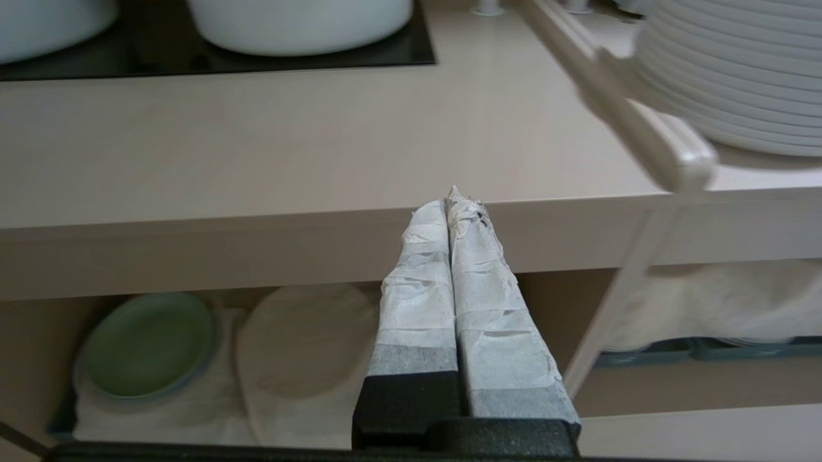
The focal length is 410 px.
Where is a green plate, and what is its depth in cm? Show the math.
Pixel: (149, 344)
Edges: (85, 362), (215, 327)
Apparent size = √((215 − 85)² + (362 − 327)²) = 135 px
Physical size ≈ 21.1 cm
Distance = focal length × physical size / apparent size = 410 × 21.1 / 135 = 64.1 cm
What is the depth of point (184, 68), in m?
0.499
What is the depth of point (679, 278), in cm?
57.6
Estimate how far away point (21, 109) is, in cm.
43.6
